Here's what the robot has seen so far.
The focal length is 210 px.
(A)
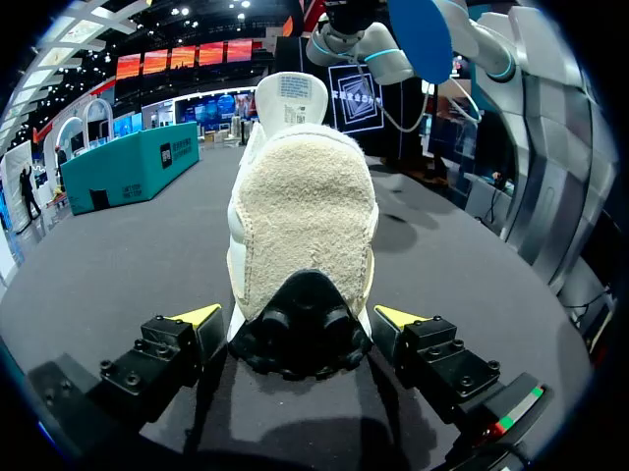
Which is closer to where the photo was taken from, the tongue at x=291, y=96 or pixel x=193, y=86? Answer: the tongue at x=291, y=96
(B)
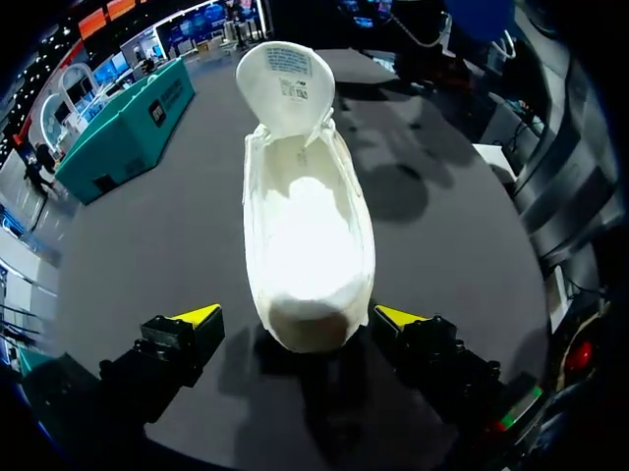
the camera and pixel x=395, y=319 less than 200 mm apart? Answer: yes
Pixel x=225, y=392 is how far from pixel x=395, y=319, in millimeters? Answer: 178 mm
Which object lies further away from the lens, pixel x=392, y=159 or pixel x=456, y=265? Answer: pixel x=392, y=159
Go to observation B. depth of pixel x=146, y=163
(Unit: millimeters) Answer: 289 mm
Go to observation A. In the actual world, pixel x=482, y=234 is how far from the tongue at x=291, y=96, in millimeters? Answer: 338 mm
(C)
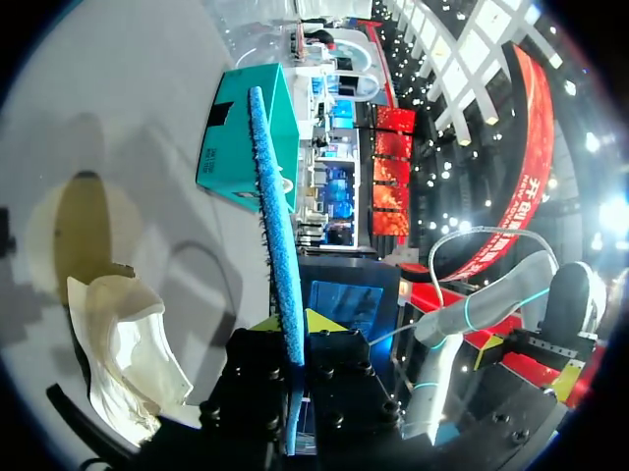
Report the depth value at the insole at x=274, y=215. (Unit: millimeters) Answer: 61 mm
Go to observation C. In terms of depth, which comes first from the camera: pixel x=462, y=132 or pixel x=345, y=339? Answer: pixel x=345, y=339
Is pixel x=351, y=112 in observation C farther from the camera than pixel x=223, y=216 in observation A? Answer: yes
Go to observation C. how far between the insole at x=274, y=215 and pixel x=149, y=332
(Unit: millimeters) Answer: 202 mm
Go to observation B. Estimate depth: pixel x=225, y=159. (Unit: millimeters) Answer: 286 mm
